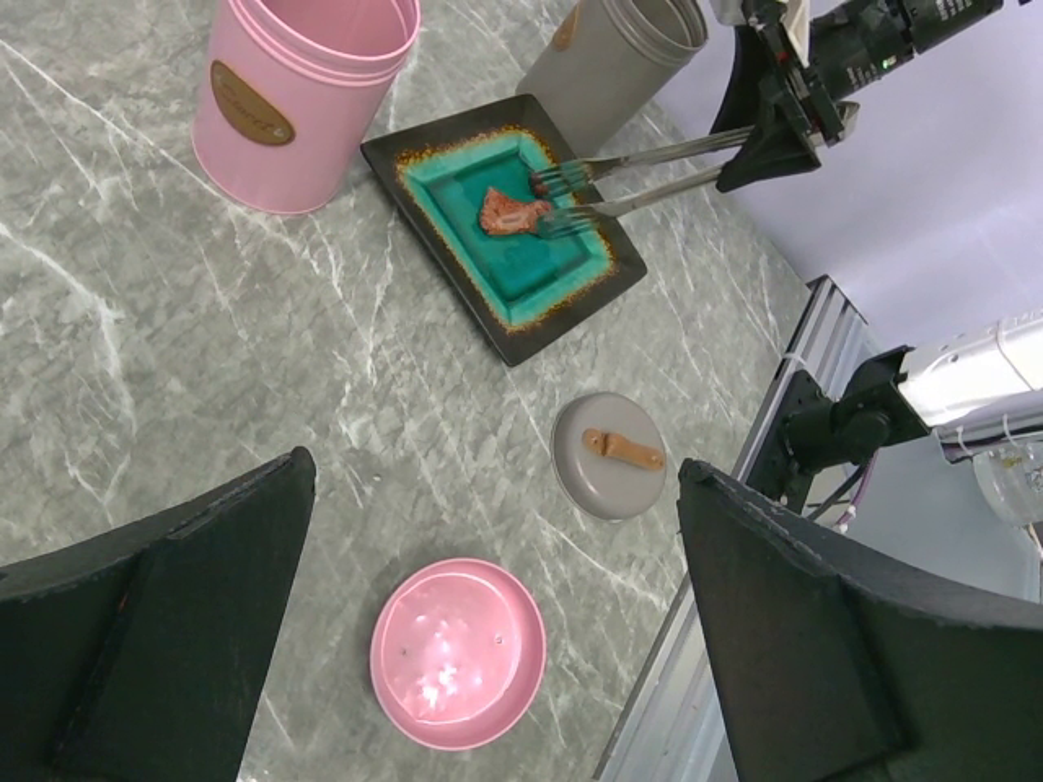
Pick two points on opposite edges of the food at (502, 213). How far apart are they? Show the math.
Actual size ≈ 5.2 cm
Edges: (480, 208), (536, 222)
Apparent size = √((536 - 480)² + (222 - 208)²) = 58 px
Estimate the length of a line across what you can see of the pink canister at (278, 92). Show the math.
Actual size ≈ 10.0 cm
Edges: (204, 78), (375, 112)
Apparent size = √((375 - 204)² + (112 - 78)²) = 174 px
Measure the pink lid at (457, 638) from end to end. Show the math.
Actual size ≈ 11.2 cm
Edges: (457, 559), (457, 750)
Apparent size = 750 - 559 = 191 px
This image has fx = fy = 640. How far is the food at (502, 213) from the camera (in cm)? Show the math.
Distance from the camera = focal length × actual size / apparent size = 640 × 5.2 / 58 = 57.4 cm
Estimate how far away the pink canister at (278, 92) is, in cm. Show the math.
Distance from the camera = focal length × actual size / apparent size = 640 × 10.0 / 174 = 36.8 cm
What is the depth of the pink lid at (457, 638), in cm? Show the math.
Distance from the camera = focal length × actual size / apparent size = 640 × 11.2 / 191 = 37.5 cm
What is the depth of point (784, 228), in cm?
84.0
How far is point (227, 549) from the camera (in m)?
0.107
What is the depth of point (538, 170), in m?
0.594
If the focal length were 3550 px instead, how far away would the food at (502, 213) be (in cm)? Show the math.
Distance from the camera = focal length × actual size / apparent size = 3550 × 5.2 / 58 = 318.3 cm
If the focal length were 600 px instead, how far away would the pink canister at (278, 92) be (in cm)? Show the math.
Distance from the camera = focal length × actual size / apparent size = 600 × 10.0 / 174 = 34.5 cm
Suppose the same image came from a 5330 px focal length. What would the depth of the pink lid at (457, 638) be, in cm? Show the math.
Distance from the camera = focal length × actual size / apparent size = 5330 × 11.2 / 191 = 312.5 cm
